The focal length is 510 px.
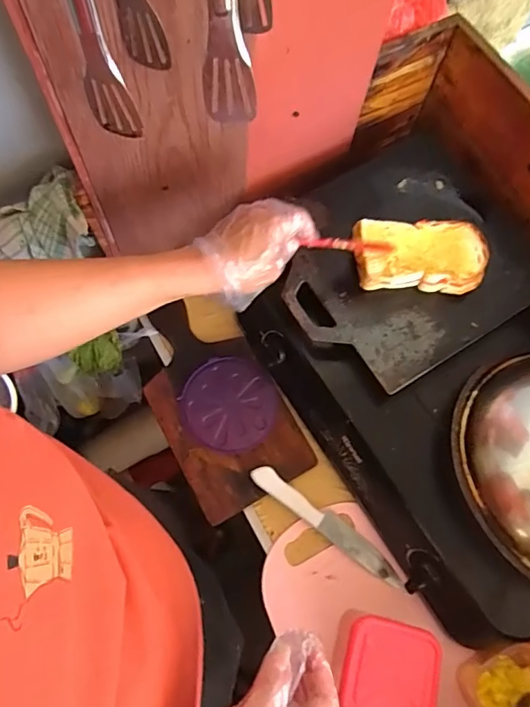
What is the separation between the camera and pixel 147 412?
47.10 inches

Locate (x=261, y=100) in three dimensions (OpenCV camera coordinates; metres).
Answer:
(-0.004, -0.305, 0.610)

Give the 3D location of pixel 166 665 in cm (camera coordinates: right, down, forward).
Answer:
(-6.9, 22.0, 35.5)

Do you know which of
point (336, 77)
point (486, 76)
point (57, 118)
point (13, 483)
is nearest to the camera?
point (13, 483)

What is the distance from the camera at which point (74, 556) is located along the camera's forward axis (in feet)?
0.951

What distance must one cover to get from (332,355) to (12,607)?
0.558 meters

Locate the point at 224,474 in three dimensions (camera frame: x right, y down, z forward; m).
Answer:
(-0.057, 0.171, 0.717)

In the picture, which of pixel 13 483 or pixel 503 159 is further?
pixel 503 159

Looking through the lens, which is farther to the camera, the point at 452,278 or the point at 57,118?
the point at 452,278

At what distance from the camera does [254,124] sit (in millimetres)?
641

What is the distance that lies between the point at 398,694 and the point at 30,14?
0.743m

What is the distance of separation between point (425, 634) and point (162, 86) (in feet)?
2.148

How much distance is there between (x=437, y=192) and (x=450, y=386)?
273mm

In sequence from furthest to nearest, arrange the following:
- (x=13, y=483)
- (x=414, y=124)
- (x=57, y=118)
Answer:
1. (x=414, y=124)
2. (x=57, y=118)
3. (x=13, y=483)

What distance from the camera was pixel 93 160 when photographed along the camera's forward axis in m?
0.554

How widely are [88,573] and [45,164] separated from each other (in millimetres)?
550

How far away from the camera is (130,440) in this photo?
1.168 m

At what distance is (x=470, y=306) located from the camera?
65.4cm

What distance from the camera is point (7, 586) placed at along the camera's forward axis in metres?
0.233

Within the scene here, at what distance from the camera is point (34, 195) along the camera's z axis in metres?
0.611

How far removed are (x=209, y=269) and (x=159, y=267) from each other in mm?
50

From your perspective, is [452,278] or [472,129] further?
[472,129]

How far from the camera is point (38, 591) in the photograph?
0.815ft
